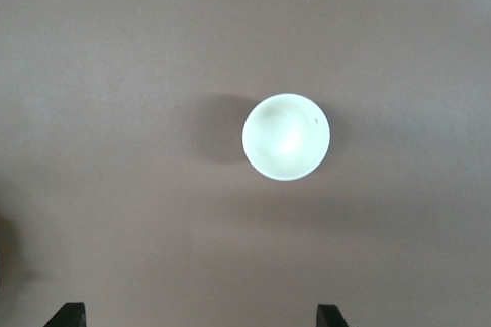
the cup distance from lens (cm): 37.4
required jaw opening for the cup (cm): 7.8
